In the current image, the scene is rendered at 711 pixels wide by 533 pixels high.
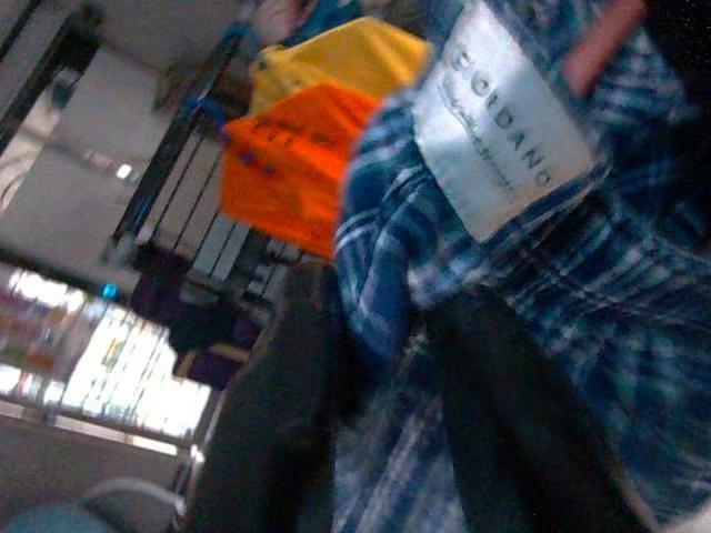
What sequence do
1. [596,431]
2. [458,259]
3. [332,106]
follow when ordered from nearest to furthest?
[596,431], [458,259], [332,106]

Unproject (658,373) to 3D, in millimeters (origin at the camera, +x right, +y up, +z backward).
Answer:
(69, -25, -103)

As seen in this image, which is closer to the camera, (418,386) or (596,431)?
(596,431)

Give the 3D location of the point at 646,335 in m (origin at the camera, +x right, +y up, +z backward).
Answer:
(0.066, -0.016, -0.102)

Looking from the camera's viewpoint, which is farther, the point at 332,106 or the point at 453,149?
the point at 332,106

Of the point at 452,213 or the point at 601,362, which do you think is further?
the point at 601,362

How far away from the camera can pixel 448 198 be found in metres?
0.081

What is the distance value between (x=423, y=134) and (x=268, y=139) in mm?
739

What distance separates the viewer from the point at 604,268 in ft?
0.298

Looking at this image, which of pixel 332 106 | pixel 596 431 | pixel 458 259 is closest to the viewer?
pixel 596 431

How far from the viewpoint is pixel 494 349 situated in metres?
0.069

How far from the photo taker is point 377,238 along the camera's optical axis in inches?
3.18

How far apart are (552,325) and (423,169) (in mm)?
48

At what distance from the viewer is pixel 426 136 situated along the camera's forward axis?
8.0 cm

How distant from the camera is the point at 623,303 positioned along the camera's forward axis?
0.097 m

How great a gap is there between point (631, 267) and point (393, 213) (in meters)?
0.051

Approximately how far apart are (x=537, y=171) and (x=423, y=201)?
2.0 cm

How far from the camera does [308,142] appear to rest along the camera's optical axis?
2.530ft

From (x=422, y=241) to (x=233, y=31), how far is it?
84.8 cm

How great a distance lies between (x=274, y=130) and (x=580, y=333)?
0.740 m

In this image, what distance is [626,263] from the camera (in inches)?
3.55

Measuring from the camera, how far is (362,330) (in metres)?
0.077

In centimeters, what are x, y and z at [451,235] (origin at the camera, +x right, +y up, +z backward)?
(1.7, 0.5, -8.2)
